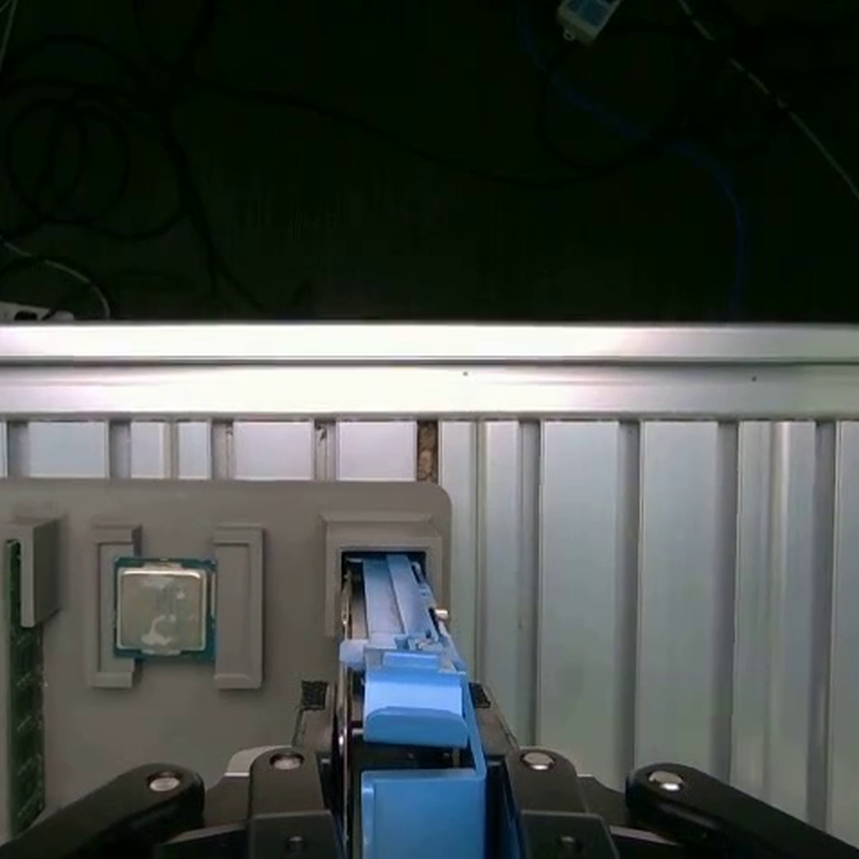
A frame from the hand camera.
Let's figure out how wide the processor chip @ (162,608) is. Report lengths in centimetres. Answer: The breadth of the processor chip @ (162,608) is about 3.6cm.
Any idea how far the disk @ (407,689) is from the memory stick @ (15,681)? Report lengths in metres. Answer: Measured in 3D, the distance from the disk @ (407,689) to the memory stick @ (15,681) is 0.187m.
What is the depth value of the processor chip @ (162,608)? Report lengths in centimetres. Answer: The depth of the processor chip @ (162,608) is 25.7cm.
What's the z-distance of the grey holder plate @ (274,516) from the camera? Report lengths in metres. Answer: The grey holder plate @ (274,516) sits 0.268m from the camera.
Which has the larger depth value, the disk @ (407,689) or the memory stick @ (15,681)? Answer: Of the pair the disk @ (407,689) and the memory stick @ (15,681), the one farther out is the memory stick.
